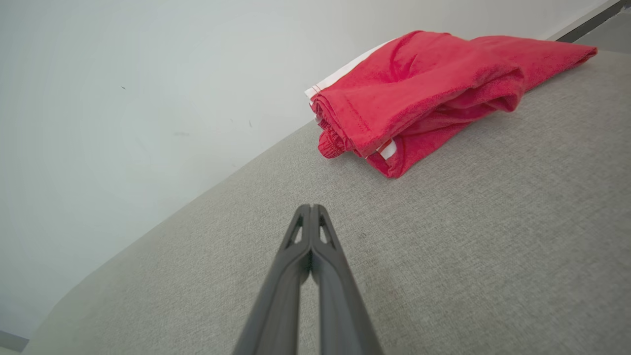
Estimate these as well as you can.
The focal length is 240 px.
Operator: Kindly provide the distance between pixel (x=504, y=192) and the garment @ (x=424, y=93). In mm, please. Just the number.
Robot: 85
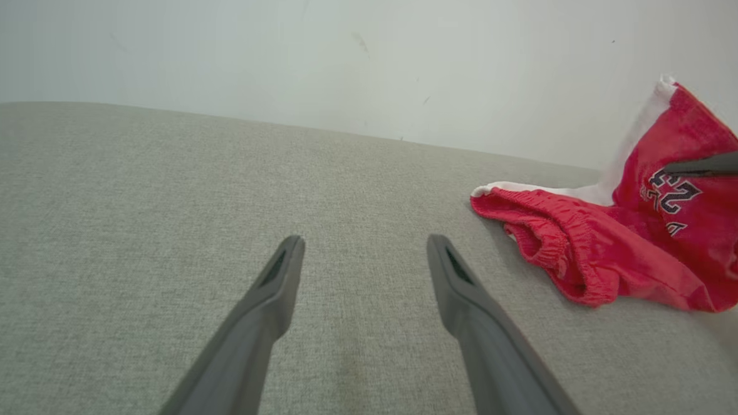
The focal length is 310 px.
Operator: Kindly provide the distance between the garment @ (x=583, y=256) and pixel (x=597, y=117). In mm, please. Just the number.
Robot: 748
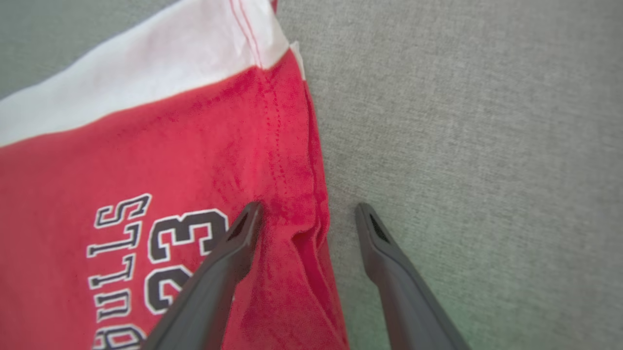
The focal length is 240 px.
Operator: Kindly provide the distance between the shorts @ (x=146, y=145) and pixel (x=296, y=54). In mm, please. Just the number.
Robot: 84
